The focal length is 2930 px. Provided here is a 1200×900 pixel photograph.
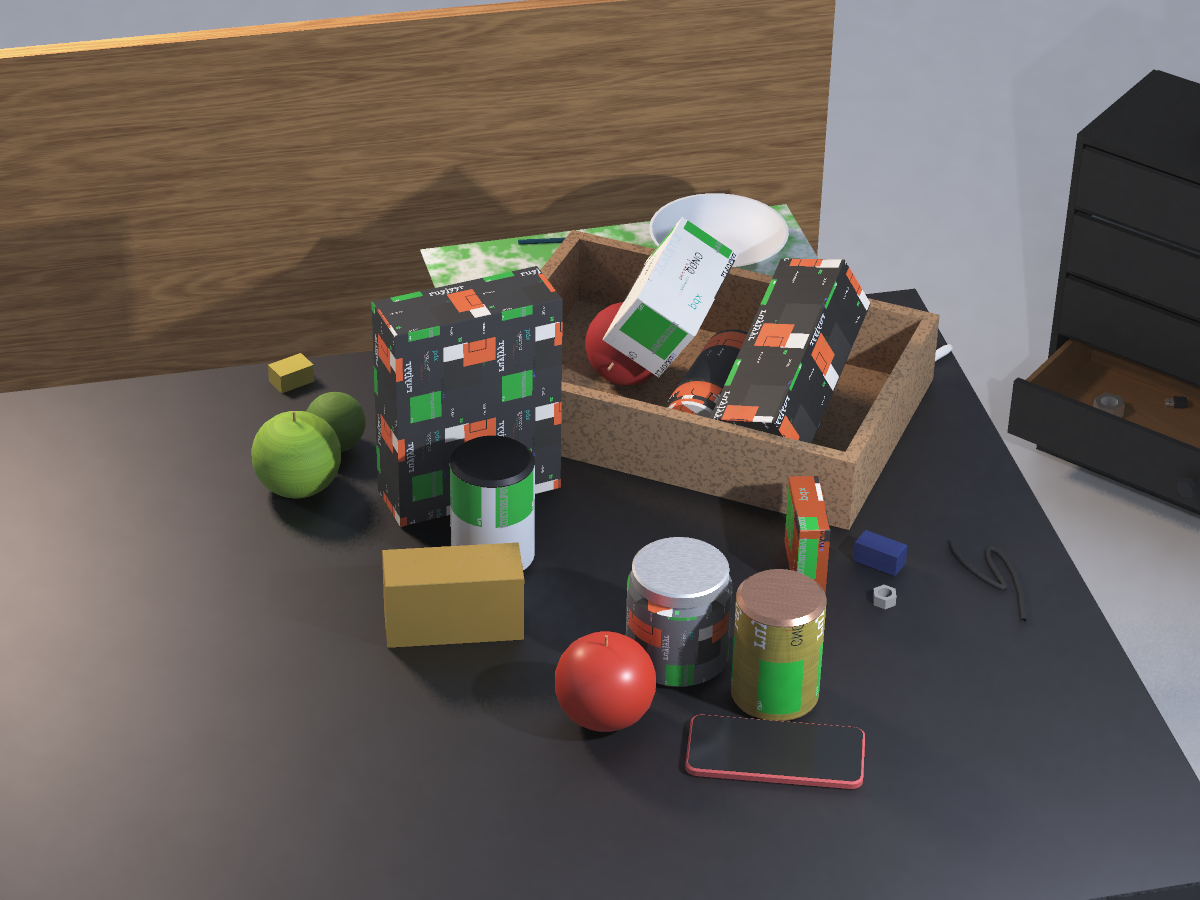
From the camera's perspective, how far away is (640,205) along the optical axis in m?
3.261

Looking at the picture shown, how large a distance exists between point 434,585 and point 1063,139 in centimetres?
280.3

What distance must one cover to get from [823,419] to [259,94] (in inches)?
28.62

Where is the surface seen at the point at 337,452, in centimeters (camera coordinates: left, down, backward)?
(23.8, 0.2, -265.0)

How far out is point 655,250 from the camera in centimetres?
279.3

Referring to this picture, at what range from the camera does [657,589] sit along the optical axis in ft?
7.919

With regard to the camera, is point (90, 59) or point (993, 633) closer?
point (993, 633)

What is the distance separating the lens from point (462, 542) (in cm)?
256.3

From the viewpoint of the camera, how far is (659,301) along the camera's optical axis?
269.0 cm

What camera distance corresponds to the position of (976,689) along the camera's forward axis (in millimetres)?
2473

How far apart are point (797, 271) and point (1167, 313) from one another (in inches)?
56.80

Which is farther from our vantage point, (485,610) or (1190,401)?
(1190,401)

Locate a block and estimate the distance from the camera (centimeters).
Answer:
(453,594), 247.6 centimeters

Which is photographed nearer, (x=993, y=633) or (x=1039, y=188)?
(x=993, y=633)

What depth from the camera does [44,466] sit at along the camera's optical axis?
2.704 meters

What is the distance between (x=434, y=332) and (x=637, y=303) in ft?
0.786

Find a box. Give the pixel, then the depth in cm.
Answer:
(795, 349), 266.0 cm

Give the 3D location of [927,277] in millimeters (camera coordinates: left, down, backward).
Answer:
(-522, -275, -4670)

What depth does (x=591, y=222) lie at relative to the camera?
3259 millimetres
